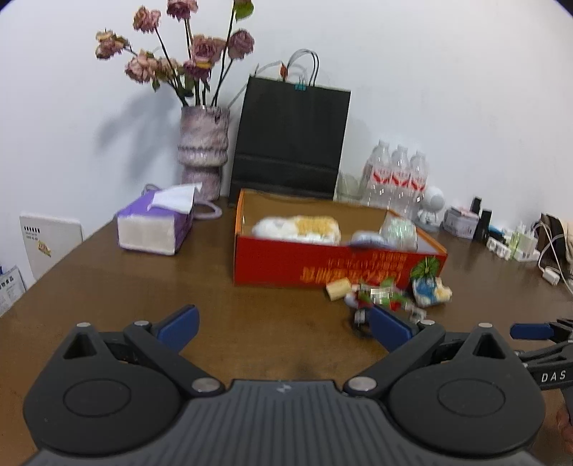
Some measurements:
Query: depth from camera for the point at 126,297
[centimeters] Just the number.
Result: 28.2
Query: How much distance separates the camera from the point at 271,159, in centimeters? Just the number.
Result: 62.1
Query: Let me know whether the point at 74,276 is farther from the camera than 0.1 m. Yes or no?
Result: yes
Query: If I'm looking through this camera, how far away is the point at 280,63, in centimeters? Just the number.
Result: 57.3
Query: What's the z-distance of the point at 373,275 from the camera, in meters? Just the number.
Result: 0.366
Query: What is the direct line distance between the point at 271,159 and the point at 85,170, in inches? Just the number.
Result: 25.6
